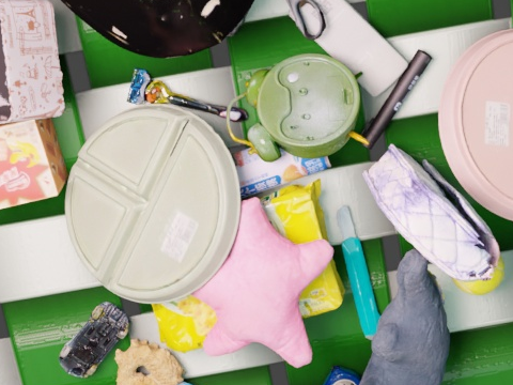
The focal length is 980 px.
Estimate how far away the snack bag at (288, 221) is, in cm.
118.2
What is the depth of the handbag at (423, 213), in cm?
110.6
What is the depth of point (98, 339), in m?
1.20
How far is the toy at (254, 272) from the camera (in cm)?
111.4
